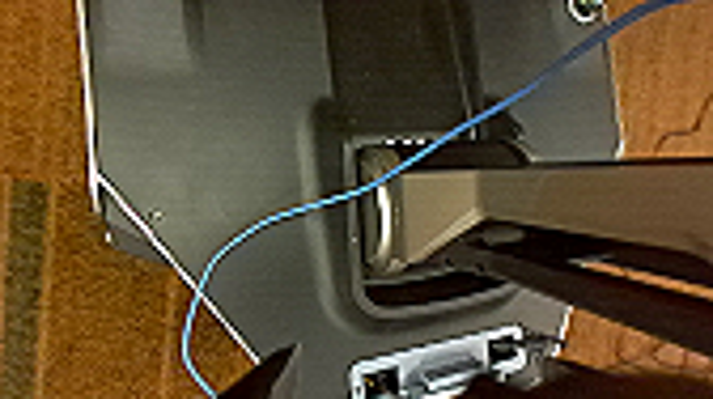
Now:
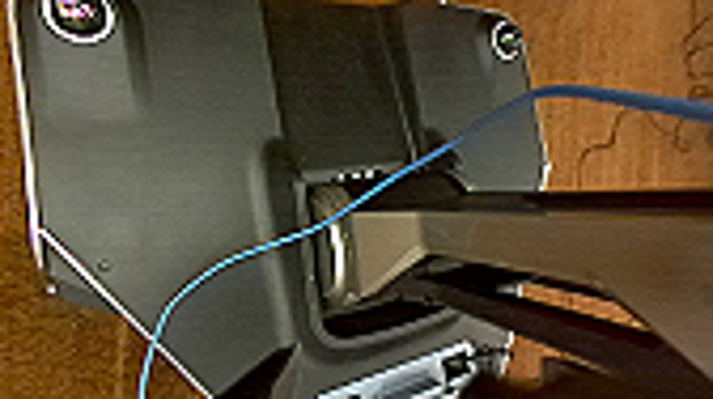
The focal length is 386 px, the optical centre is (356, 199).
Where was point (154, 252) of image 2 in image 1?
[202, 204]
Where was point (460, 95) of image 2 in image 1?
[527, 60]
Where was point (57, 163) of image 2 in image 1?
[115, 111]
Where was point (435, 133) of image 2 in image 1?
[496, 101]
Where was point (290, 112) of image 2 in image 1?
[343, 72]
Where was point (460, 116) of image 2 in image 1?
[525, 84]
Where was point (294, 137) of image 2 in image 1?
[345, 98]
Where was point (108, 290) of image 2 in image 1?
[158, 239]
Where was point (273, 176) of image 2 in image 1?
[322, 136]
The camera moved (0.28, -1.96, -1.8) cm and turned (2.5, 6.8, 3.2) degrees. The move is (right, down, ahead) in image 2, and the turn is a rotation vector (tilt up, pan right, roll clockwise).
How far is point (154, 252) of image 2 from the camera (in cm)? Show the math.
Same point in image 1: (202, 204)
Lens distortion: small
Corrected for the turn = (202, 204) rotated by (-2.5, -6.8, -3.2) degrees = (147, 232)
Parallax in y = 232 − 252 = -20 px
Pixels from centre = 232 − 199 = 33 px
Depth = (focal length × move down − pixels from centre × move ahead) ÷ parallax = (386 × (-1.96) − 33 × (-1.8)) ÷ (-20) = (-756.56 − (-59.4)) ÷ (-20) = -697.16 ÷ (-20) = 34.9 cm
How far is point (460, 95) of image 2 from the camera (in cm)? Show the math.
Same point in image 1: (527, 60)
Lens distortion: small
Corrected for the turn = (527, 60) rotated by (-2.5, -6.8, -3.2) degrees = (466, 77)
Parallax in y = 77 − 95 = -18 px
Pixels from centre = 77 − 199 = -122 px
Depth = (focal length × move down − pixels from centre × move ahead) ÷ parallax = (386 × (-1.96) − (-122) × (-1.8)) ÷ (-18) = (-756.56 − 219.6) ÷ (-18) = -976.16 ÷ (-18) = 54.2 cm
